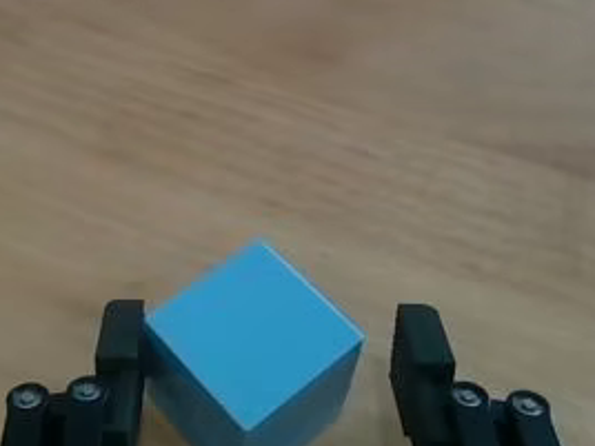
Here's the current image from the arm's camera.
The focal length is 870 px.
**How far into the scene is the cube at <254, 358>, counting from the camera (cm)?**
About 15.9 cm.

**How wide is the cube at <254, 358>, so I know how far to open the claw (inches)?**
About 1.6 in.

